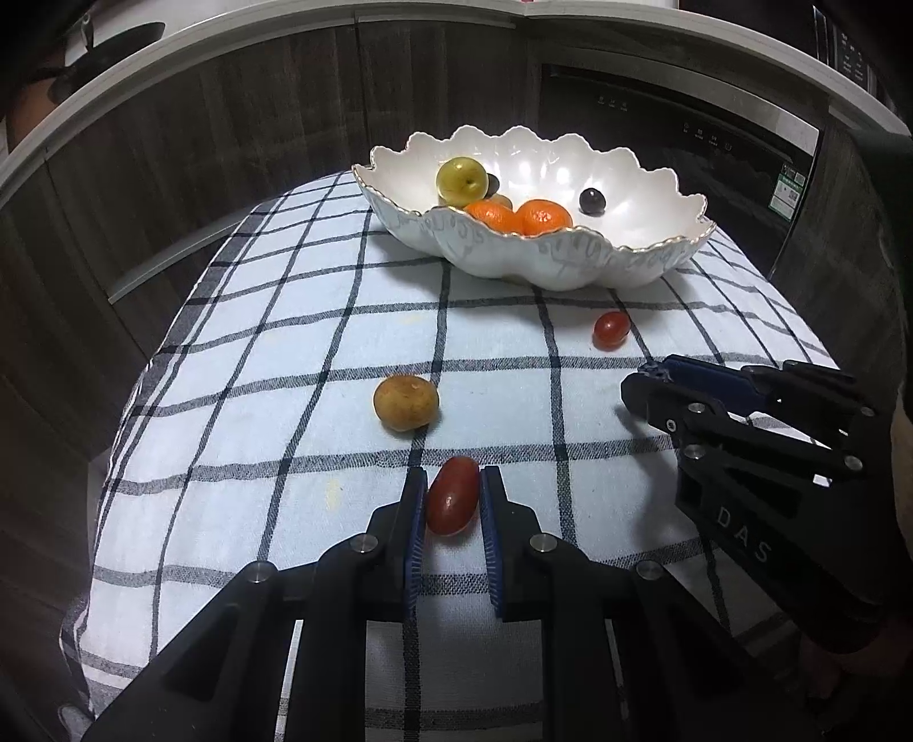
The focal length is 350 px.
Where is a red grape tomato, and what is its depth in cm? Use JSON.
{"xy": [453, 503], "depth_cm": 10.7}
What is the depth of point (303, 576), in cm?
6.7
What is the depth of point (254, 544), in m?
0.121
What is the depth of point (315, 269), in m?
0.246
